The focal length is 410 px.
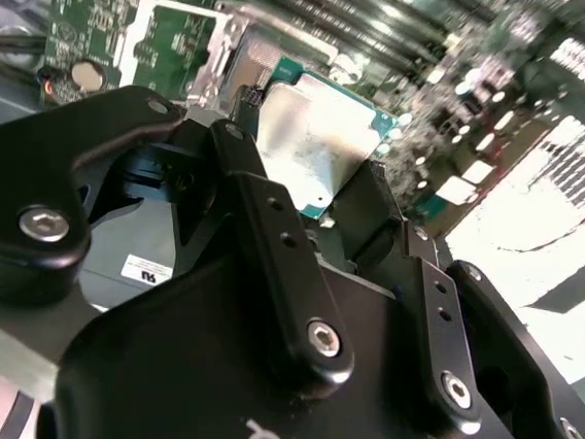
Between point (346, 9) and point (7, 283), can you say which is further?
point (346, 9)

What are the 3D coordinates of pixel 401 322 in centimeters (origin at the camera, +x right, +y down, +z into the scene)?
(2.5, 2.3, 9.4)

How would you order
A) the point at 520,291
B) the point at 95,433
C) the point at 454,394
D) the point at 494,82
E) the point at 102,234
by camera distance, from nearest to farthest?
the point at 95,433 → the point at 454,394 → the point at 102,234 → the point at 494,82 → the point at 520,291

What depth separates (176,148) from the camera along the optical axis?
0.346ft

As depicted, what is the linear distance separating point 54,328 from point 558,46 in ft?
0.98

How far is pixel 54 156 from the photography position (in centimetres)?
7.4

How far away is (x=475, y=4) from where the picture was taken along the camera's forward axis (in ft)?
0.79

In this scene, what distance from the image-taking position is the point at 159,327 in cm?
6.3

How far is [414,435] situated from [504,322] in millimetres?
54

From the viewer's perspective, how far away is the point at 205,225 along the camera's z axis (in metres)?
0.10

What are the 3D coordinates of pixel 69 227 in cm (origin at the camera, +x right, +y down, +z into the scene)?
(-3.6, 0.1, 6.4)

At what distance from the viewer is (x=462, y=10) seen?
247 millimetres

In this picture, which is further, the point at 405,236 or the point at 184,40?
the point at 184,40

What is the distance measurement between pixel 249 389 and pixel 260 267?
0.85 inches

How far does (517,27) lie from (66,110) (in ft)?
0.89

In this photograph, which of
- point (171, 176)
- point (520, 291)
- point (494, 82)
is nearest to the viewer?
point (171, 176)

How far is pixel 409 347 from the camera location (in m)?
0.09

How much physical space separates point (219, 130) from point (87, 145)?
0.04m

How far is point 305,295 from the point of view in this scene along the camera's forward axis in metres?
0.07

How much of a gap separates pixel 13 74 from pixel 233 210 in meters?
0.29

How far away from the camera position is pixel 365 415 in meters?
0.07

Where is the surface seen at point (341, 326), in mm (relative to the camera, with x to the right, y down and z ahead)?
(9, 19, 72)

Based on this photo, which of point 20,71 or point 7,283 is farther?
point 20,71
